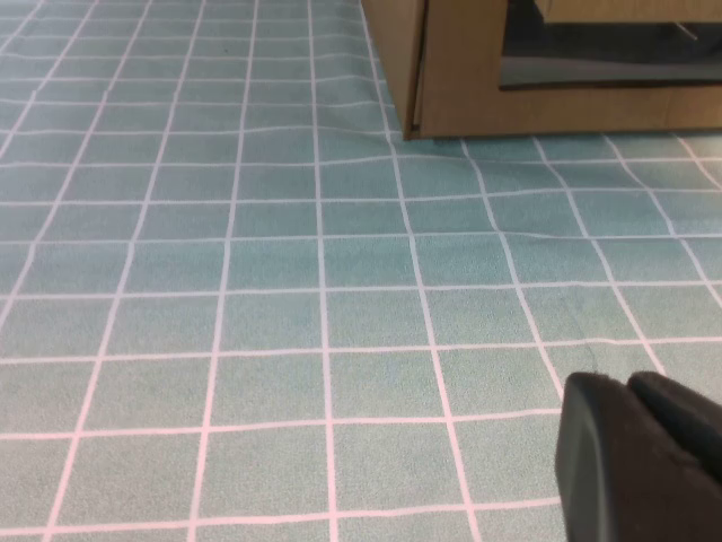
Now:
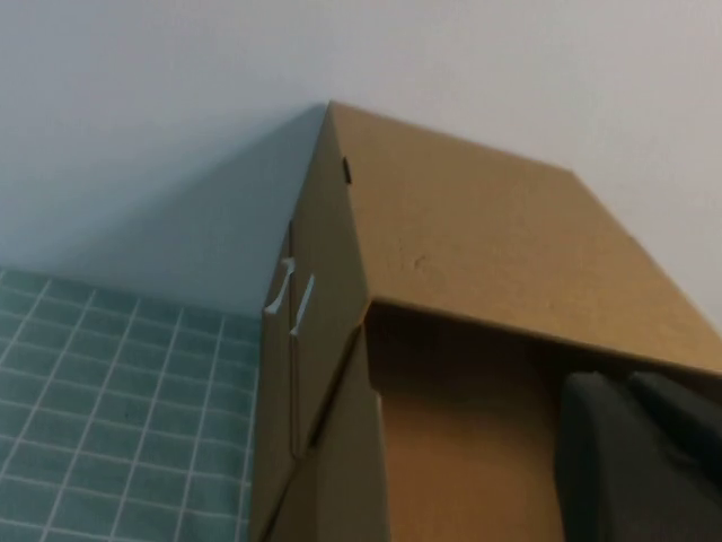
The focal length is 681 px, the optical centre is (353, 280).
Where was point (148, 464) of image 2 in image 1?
[263, 80]
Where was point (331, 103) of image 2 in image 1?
out of view
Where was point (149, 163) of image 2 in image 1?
out of view
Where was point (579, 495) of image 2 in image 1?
on the gripper
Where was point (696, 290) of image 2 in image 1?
out of view
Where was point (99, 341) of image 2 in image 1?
[175, 8]
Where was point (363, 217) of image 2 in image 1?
out of view
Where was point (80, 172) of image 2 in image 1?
out of view
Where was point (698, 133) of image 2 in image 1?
out of view
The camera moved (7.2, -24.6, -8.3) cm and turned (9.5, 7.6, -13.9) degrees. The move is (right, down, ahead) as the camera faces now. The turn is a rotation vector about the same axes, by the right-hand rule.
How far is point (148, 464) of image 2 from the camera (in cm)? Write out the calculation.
Same point in image 1: (263, 80)
Lens distortion: small
Corrected for the turn = (263, 80) rotated by (-9.5, -7.6, 13.9) degrees = (212, 168)
Disparity in y = 168 − 464 = -296 px
Pixels from centre = 168 − 280 = -112 px
Depth = (focal length × move down − pixels from centre × move ahead) / disparity = (681 × (-24.6) − (-112) × (-8.3)) / (-296) = (-16752.6 − 929.6) / (-296) = -17682.2 / (-296) = 59.7 cm
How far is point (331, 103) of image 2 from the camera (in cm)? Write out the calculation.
Same point in image 1: out of view, so can't triangulate
Depth by eye ≈ 63.8 cm
